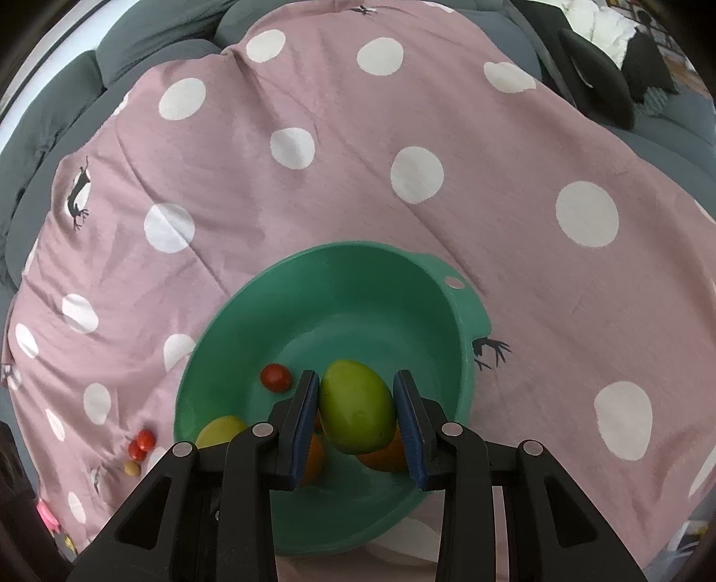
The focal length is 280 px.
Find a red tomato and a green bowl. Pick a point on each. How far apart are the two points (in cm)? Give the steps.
Red tomato: at (275, 377), depth ≈ 22.1 cm
Green bowl: at (461, 323), depth ≈ 12.0 cm
Offset in the image plane ≈ 12.8 cm
Depth offset = 22.1 - 12.0 = 10.1 cm
Straight-line distance = √(offset in the image plane² + depth offset²) = √(12.8² + 10.1²) = 16.3 cm
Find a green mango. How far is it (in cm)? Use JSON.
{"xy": [358, 403], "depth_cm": 10.3}
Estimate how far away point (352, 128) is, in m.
0.30
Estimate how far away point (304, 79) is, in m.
0.28
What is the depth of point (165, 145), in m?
0.23
